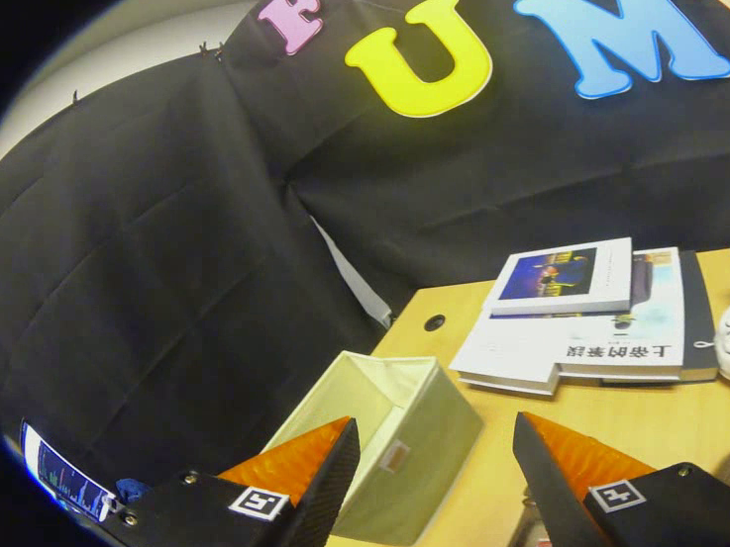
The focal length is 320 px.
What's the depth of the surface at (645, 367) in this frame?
approximately 24.0 cm
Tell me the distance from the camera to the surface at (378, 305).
approximately 118.4 cm
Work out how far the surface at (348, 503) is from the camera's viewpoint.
approximately 22.8 cm
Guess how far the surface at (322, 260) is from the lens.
approximately 113.8 cm
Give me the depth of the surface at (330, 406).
approximately 45.4 cm
